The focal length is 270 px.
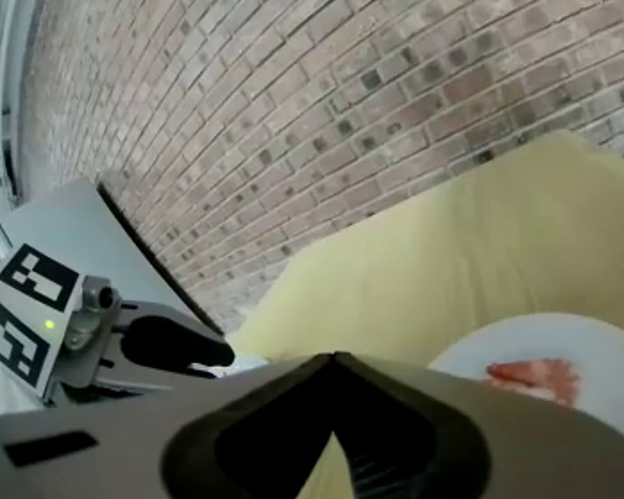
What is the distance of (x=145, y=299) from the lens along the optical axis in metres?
1.265

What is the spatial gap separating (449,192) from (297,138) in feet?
1.509

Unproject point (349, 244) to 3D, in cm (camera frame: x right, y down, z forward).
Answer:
(7.1, -1.0, 50.9)

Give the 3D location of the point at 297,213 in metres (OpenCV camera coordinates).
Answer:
(-0.047, -0.115, 0.863)

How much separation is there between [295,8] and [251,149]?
0.419 m

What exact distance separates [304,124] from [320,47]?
0.668ft

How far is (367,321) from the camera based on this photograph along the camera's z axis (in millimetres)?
288

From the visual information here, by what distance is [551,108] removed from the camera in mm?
421

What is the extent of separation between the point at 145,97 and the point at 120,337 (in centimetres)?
100.0

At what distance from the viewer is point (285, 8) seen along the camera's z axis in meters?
0.513

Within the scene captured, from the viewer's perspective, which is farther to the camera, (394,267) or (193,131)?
(193,131)

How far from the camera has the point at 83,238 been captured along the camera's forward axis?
109.4cm

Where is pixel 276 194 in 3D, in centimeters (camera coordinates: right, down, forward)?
(-11.6, -17.7, 85.1)

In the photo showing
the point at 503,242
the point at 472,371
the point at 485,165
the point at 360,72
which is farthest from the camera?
the point at 360,72

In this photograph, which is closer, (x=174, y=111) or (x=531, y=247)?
(x=531, y=247)

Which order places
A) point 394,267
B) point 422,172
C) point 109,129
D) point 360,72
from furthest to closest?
1. point 109,129
2. point 422,172
3. point 360,72
4. point 394,267

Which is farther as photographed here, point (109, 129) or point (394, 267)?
point (109, 129)

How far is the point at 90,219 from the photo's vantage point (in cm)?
114.7

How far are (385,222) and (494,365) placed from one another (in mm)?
360

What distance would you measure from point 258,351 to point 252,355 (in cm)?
1.1

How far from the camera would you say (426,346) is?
0.209 m

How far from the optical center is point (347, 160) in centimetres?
69.6

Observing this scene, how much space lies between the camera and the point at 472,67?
0.449 m
